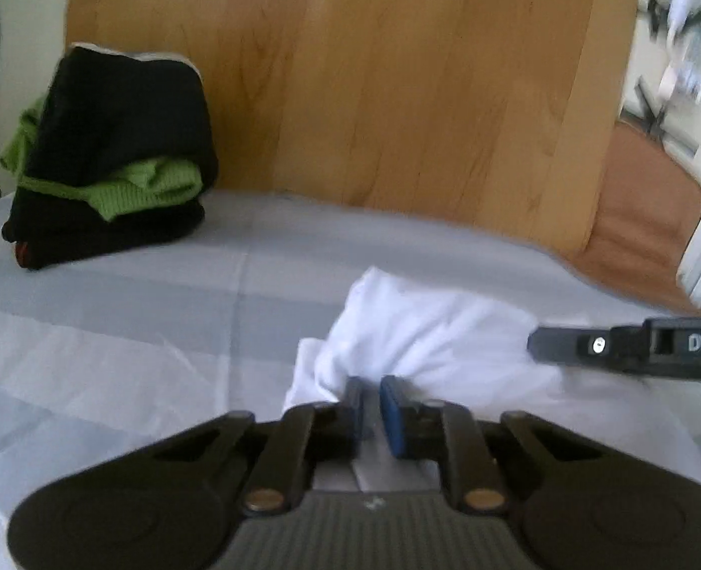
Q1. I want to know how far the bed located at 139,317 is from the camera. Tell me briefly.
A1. Maybe 21.7 cm.

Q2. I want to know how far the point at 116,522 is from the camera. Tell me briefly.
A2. Maybe 4.5 cm.

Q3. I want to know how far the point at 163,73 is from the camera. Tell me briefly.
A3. Maybe 28.9 cm.

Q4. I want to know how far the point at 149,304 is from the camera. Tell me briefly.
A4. Maybe 23.0 cm.

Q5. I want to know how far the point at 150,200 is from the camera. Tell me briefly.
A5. Maybe 25.7 cm.

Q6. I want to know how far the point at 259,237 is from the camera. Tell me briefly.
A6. Maybe 34.4 cm.

